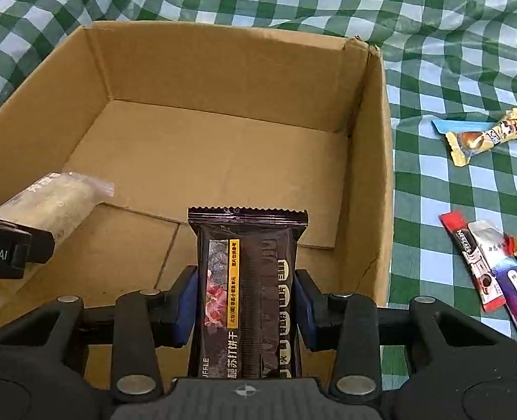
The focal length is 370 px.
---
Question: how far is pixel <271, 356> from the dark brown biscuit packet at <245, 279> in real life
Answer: 2.9 centimeters

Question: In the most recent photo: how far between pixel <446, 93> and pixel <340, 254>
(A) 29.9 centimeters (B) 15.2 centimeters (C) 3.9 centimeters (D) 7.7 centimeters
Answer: A

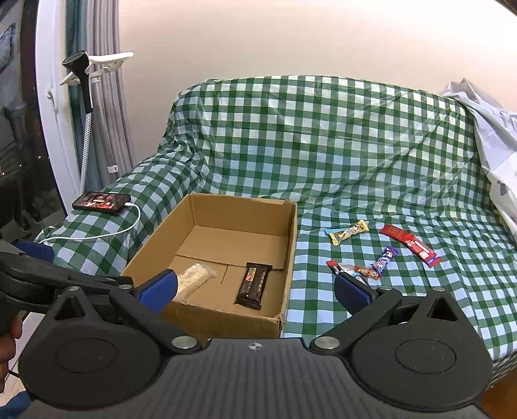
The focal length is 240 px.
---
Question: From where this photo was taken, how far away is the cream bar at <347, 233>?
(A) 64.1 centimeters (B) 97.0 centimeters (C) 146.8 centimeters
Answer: A

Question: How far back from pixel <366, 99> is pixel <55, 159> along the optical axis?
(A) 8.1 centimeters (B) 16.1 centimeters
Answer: B

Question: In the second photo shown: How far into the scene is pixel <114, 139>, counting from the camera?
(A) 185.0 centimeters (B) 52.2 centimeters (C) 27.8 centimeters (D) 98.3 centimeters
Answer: D

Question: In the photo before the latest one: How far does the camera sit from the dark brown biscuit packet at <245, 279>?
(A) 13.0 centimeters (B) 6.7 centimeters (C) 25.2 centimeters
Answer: A

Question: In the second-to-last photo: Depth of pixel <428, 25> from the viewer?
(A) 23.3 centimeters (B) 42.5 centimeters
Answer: B

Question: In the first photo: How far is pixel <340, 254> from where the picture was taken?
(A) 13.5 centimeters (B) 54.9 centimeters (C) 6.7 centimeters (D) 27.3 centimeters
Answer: D

